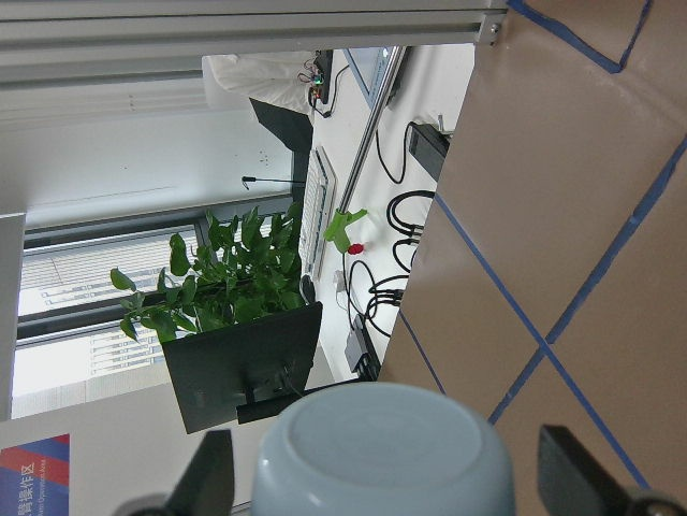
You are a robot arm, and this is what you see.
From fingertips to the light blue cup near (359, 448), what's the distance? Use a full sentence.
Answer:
Measured from the fingertips, the light blue cup near (359, 448) is 5.1 cm away.
